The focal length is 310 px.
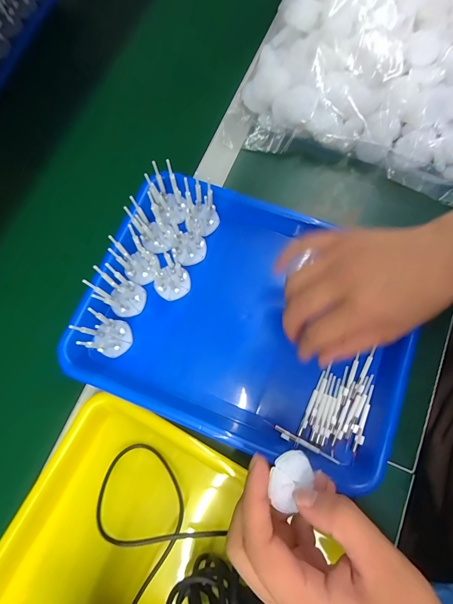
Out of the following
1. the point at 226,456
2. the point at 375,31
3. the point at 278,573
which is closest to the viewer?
the point at 278,573

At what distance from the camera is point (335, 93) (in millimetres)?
353

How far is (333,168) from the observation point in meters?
0.390

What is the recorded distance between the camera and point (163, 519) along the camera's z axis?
30.9 centimetres

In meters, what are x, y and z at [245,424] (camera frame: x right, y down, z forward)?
(0.019, 0.123, 0.311)

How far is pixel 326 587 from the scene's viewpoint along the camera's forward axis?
0.173 meters

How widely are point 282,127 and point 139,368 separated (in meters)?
0.326

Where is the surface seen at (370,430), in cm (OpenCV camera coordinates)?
(14.1, 12.6, 30.3)

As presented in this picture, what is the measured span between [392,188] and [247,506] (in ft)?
1.226

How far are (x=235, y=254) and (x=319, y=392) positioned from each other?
0.581ft

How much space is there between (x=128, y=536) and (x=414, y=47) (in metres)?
0.601

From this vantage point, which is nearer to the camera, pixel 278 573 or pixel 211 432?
pixel 278 573

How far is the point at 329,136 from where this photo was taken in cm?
36.6

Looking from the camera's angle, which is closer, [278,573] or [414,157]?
[278,573]

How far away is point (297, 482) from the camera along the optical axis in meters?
0.209

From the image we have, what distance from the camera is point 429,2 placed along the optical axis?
361 millimetres

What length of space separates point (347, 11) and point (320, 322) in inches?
13.75

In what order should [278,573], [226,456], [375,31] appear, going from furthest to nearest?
[375,31] → [226,456] → [278,573]

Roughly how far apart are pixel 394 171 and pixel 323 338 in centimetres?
24.9

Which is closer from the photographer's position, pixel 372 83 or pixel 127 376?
pixel 127 376

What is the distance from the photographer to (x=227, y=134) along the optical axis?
1.280ft

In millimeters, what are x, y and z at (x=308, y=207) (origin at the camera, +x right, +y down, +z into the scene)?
(101, -116, 381)

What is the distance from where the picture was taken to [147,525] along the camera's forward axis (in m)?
0.302
